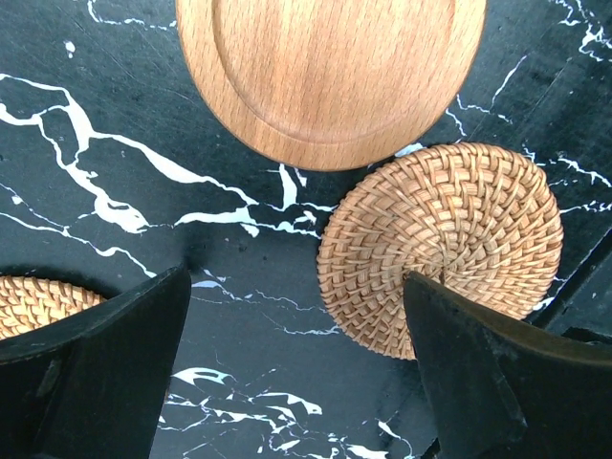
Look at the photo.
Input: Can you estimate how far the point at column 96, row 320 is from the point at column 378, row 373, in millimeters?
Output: 136
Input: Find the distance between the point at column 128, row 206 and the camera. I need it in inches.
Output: 5.5
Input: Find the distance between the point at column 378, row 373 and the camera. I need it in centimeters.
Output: 18.3
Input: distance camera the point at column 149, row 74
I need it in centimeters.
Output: 11.9
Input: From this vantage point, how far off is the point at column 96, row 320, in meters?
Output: 0.091
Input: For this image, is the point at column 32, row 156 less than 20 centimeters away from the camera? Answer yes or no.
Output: yes
